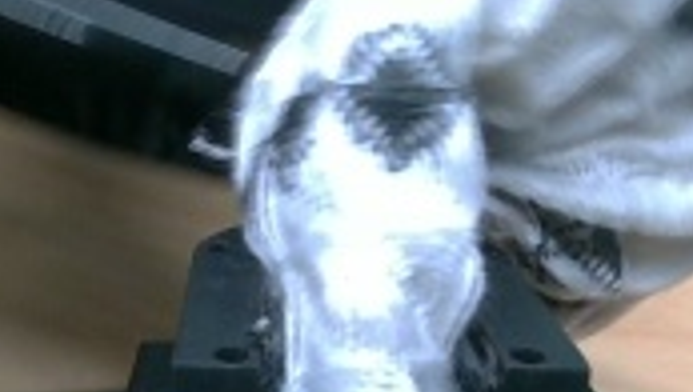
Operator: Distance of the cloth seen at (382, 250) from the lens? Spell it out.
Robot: seventy-five millimetres
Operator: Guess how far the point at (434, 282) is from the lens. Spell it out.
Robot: seventy-five millimetres
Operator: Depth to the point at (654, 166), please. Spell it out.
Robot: ninety-seven millimetres
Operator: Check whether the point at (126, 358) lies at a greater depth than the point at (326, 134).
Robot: yes
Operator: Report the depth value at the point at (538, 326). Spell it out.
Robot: eighty-six millimetres
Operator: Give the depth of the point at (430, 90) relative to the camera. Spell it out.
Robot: seventy-nine millimetres
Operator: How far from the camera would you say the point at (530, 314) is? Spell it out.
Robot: eighty-nine millimetres
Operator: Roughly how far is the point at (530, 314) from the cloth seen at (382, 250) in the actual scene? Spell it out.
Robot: twenty-two millimetres
